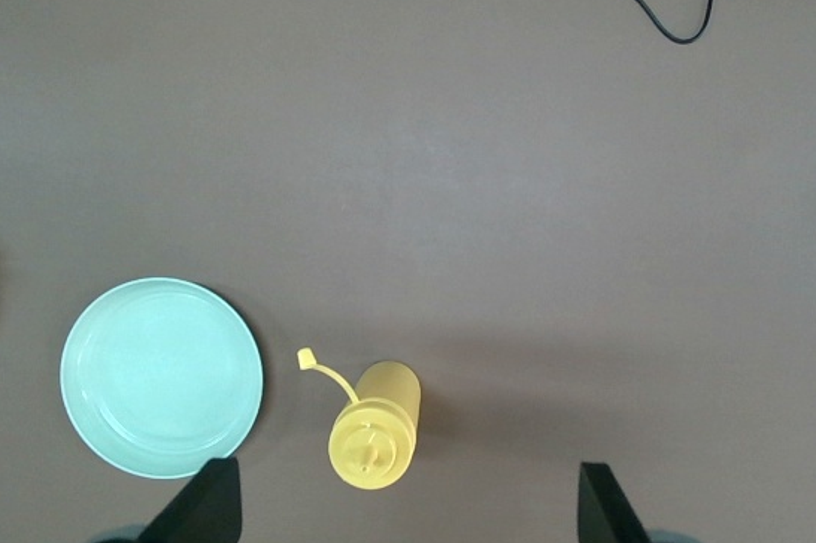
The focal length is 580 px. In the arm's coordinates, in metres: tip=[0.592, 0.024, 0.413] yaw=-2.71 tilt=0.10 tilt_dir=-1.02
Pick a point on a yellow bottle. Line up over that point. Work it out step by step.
Yellow bottle: at (375, 431)
Where the gripper would land: (443, 320)
Gap right in the picture ≈ -0.047 m
Gap up in the picture ≈ -0.061 m
Picture right, in the arm's axes = (cos(yaw), sin(yaw)) = (cos(-2.71), sin(-2.71)) = (-0.908, -0.418)
Picture up, in the arm's axes = (-sin(yaw), cos(yaw)) = (0.418, -0.908)
Move = gap right × picture right + gap up × picture up = -0.047 × (-0.908, -0.418) + (-0.061) × (0.418, -0.908) = (0.017, 0.075) m
Goal = tip + move = (0.592, 0.024) + (0.017, 0.075) = (0.609, 0.099) m
Length of the move = √(0.017² + 0.075²) = 0.077 m
Lined up to begin with (within 0.02 m)? 0.077 ≥ 0.02, so no
